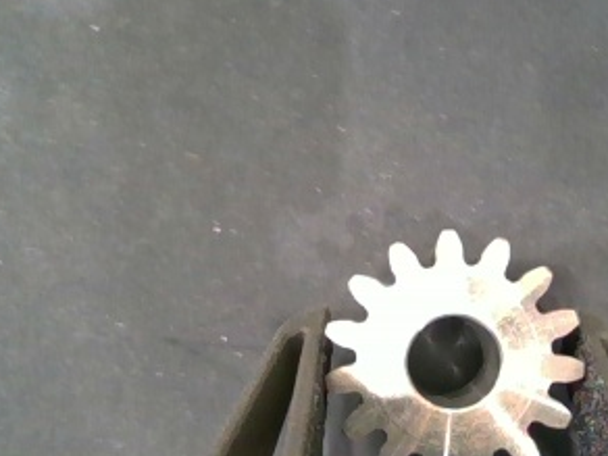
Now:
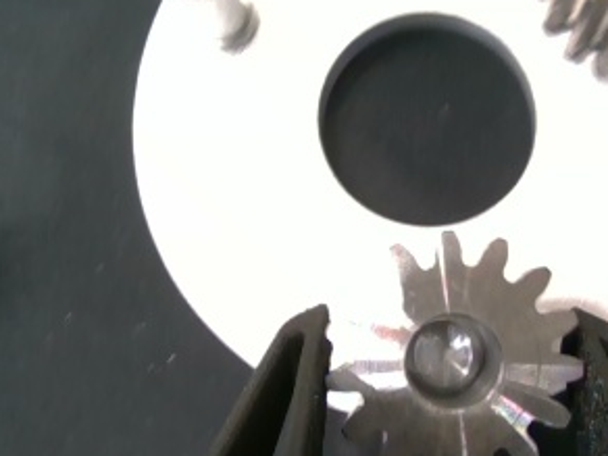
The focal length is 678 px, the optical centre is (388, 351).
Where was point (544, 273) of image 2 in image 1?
moved
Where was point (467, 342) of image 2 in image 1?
moved
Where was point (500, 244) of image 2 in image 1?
moved
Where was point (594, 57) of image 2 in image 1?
out of view
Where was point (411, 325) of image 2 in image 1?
moved
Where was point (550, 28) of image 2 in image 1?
out of view
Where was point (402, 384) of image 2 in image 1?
moved
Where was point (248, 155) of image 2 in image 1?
out of view
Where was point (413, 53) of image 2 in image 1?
out of view
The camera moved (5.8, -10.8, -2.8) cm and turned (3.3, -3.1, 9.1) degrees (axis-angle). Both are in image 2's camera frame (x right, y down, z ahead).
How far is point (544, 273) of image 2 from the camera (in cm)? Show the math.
Match in image 1: it moved, so can't triangulate
Depth by eye ≈ 11.4 cm
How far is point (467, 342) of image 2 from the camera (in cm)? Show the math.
Match in image 1: it moved, so can't triangulate
Depth by eye ≈ 11.4 cm
